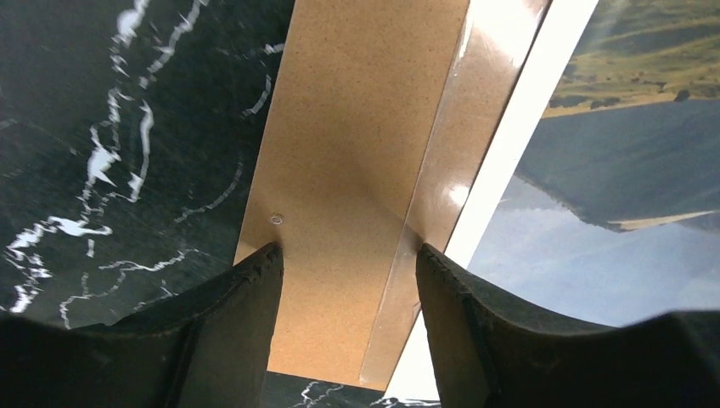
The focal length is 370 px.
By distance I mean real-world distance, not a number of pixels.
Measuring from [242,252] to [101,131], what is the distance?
67 millimetres

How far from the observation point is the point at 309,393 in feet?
0.791

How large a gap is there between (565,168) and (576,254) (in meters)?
0.046

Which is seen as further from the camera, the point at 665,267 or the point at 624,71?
the point at 665,267

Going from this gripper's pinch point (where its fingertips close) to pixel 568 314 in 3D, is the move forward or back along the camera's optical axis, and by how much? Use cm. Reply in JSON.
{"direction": "forward", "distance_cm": 3.0}

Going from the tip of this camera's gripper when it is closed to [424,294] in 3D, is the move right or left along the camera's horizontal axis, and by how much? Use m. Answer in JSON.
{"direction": "right", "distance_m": 0.028}

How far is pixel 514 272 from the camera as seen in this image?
160mm

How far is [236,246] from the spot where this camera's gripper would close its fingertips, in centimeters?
4.7

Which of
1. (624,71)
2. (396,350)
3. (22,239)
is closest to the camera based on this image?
(624,71)

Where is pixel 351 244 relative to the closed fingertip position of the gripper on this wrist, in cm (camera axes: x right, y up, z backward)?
(0.1, 0.3, 0.0)

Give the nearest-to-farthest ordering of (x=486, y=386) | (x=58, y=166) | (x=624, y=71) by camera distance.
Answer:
(x=486, y=386) → (x=624, y=71) → (x=58, y=166)

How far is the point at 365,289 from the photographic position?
0.167 m

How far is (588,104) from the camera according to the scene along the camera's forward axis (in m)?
0.113

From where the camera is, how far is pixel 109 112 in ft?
0.382

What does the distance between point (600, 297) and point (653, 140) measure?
0.084m

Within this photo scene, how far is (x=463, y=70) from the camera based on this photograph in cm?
10.6

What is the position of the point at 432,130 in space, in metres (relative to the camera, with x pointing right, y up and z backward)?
(0.025, 0.025, -0.118)

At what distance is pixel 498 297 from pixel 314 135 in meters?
0.073

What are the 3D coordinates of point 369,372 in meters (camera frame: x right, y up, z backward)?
(0.010, -0.097, -0.215)

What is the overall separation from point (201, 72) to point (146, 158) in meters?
0.040

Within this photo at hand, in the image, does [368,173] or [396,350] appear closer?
[368,173]

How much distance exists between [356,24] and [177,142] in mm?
71

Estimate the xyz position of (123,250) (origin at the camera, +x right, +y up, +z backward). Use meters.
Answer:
(-0.099, -0.018, -0.156)

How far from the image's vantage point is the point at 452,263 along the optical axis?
117 millimetres

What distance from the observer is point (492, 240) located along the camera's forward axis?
0.487 ft

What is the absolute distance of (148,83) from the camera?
0.363 ft

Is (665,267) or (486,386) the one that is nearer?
(486,386)
